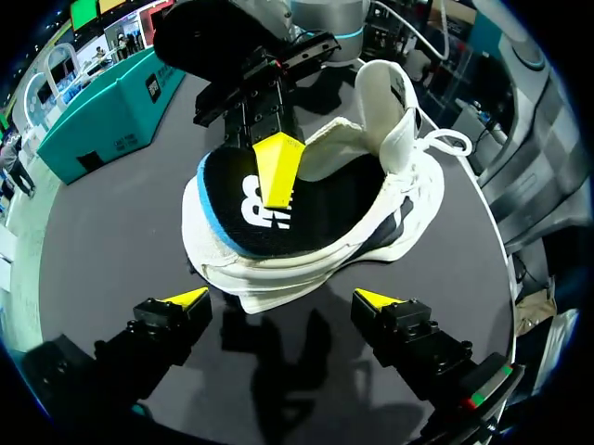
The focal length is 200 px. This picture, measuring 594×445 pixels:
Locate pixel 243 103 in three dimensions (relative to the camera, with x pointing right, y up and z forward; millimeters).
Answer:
(-33, 82, 115)

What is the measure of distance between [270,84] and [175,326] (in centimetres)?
14.0

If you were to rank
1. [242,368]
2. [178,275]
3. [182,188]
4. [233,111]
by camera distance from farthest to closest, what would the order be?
[182,188]
[178,275]
[242,368]
[233,111]

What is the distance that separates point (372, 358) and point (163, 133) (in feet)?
1.464

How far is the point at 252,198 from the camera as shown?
9.4 cm

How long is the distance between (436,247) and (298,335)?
8.05 inches

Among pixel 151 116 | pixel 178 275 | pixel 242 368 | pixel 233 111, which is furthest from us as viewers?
pixel 151 116

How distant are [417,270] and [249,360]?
207 mm

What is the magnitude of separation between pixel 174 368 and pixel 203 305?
13.0 centimetres

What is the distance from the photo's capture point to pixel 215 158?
86 mm

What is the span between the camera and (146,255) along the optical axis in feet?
0.598

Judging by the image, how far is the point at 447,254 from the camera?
20.4cm

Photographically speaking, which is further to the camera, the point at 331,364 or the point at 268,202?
the point at 331,364

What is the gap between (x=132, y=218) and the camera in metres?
0.201

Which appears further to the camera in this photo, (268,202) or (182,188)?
(182,188)

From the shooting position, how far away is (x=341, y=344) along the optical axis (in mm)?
158

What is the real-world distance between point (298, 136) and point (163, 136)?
11.79 inches

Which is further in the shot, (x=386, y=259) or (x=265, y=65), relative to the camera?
(x=386, y=259)

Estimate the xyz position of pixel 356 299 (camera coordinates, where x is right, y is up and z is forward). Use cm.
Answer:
(3.4, -4.0, 9.2)

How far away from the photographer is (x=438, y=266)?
19.6 centimetres

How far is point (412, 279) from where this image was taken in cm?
18.8

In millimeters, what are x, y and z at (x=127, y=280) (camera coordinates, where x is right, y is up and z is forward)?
(-196, -70, 166)

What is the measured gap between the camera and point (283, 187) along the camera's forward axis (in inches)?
4.02
